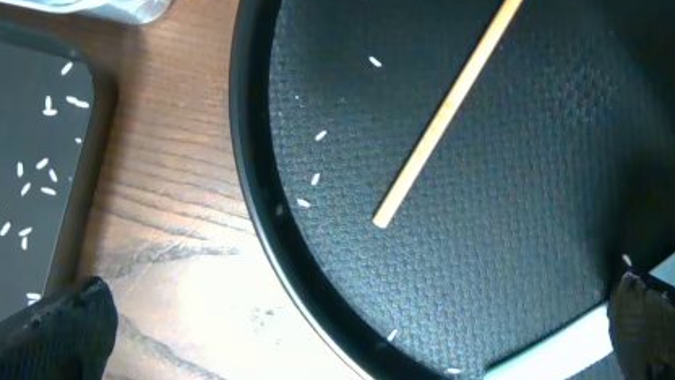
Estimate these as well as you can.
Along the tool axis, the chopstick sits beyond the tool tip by 19 cm.
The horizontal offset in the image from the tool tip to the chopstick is 7 cm right.
